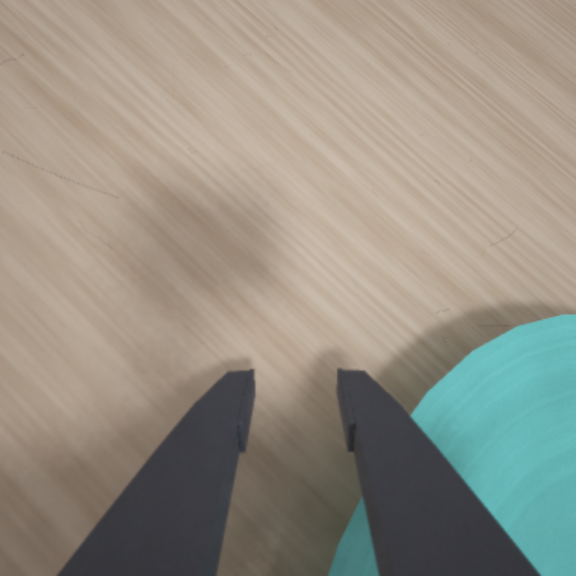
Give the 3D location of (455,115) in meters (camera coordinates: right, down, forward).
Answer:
(0.083, -0.086, 0.150)

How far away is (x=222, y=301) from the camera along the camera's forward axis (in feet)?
0.319

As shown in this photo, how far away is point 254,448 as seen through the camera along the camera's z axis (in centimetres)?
8.8

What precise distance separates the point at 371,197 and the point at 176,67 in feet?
0.303

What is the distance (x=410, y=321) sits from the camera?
11.0 cm

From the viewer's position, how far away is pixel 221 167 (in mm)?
111

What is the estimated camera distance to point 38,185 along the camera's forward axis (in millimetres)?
95

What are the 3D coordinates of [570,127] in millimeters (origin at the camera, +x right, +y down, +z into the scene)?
(159, -91, 170)

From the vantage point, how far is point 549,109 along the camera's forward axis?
171 mm

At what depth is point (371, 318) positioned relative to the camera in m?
0.107

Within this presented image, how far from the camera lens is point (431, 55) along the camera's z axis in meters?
0.161

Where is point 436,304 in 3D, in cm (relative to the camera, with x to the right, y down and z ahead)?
(5.4, 0.6, 11.4)

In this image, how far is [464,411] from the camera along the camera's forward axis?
0.086 metres
